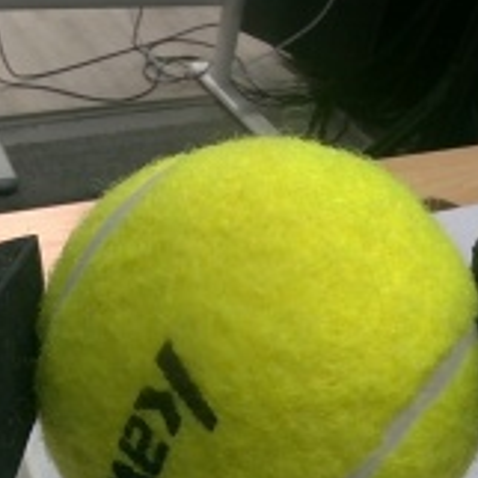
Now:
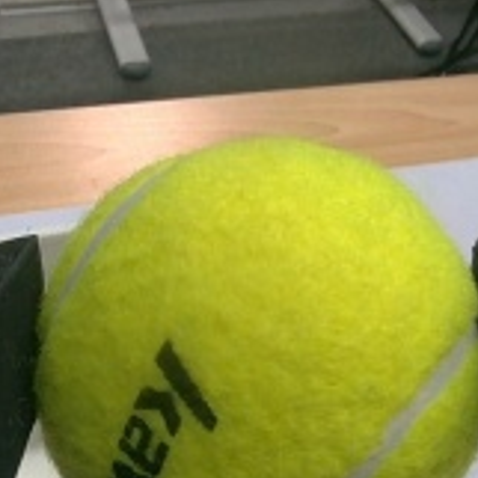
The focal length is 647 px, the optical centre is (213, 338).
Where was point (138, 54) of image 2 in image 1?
[4, 171]
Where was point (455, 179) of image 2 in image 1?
hidden
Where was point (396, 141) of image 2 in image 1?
hidden
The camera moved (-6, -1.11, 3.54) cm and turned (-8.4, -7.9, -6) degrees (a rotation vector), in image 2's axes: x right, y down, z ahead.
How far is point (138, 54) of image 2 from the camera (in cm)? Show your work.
In image 1: (4, 171)
Lens distortion: small
Without the rotation = (4, 171) rotated by (8.4, 7.9, 6) degrees = (114, 55)
Disparity in x = 114 - 138 = -24 px
Pixels from centre = 114 - 213 = -99 px
Depth = (focal length × move right - pixels from centre × move ahead) / disparity = (647 × (-6) - (-99) × 3.54) / (-24) = (-3882 - (-350.46)) / (-24) = -3531.54 / (-24) = 147.1 cm
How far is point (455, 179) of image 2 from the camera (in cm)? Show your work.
In image 1: hidden, so can't triangulate
Depth ≈ 35.5 cm
